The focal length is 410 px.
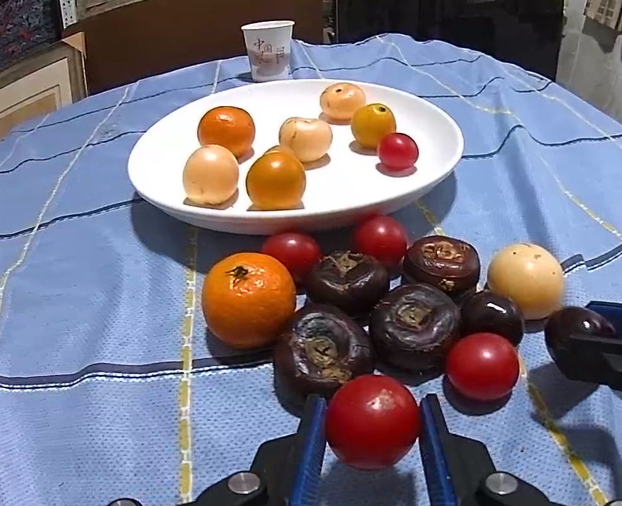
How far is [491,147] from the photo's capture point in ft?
1.146

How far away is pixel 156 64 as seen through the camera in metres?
1.198

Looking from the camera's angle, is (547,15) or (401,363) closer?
(401,363)

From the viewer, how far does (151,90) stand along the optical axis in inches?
22.64

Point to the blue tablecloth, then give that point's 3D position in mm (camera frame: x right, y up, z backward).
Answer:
(47, 400), at (-141, -69, -168)

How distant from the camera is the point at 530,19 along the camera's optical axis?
4.234 ft

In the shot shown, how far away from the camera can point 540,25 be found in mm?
1313

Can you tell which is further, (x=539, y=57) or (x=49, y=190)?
(x=539, y=57)

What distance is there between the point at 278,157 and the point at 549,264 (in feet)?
0.540

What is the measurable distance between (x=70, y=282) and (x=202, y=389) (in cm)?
13.7

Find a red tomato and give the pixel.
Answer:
(372, 431)

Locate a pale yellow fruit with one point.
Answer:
[526,281]

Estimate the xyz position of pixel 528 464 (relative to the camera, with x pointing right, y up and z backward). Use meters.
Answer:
(0.086, -0.084, -0.129)

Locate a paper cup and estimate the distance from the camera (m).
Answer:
(267,51), 0.508 m

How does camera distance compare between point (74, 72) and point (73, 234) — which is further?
point (74, 72)

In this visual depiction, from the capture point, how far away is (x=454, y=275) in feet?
0.636

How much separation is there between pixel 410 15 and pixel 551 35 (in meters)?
0.691

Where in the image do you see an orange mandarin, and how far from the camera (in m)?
(248, 300), 0.170 m

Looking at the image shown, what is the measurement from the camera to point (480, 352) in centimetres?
14.7

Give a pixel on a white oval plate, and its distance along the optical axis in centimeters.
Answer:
[430,182], 22.7 centimeters

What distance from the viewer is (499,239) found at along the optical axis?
243 mm

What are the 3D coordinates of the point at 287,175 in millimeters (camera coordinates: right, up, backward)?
(-15, 46, -239)

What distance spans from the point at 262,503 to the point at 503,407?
0.125 metres
